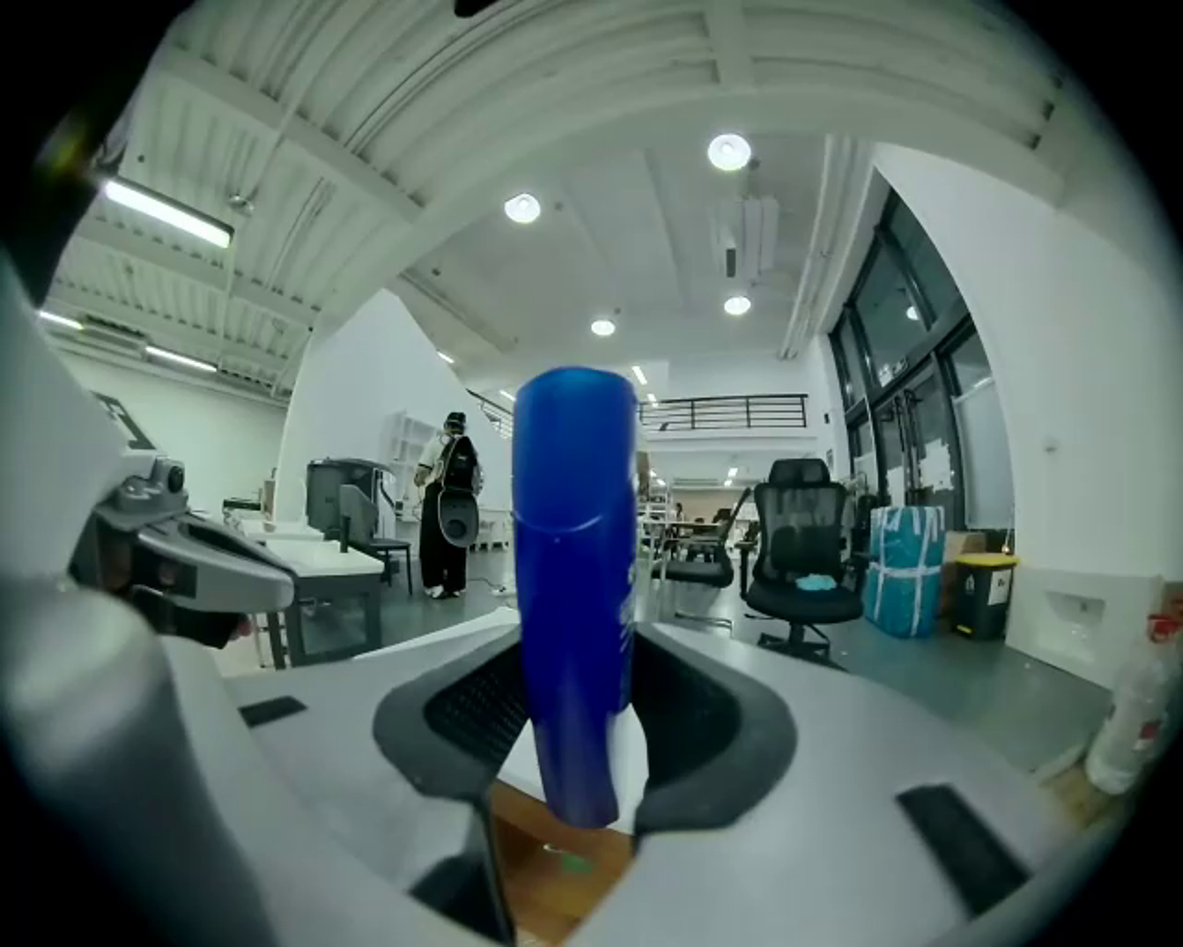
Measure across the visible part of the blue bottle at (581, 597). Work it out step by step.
Actual size ≈ 3.4 cm
Edges: (518, 597), (631, 597)
Apparent size = 631 - 518 = 113 px
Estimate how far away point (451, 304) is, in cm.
547.3
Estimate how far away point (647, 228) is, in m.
3.55
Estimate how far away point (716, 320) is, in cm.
527.6
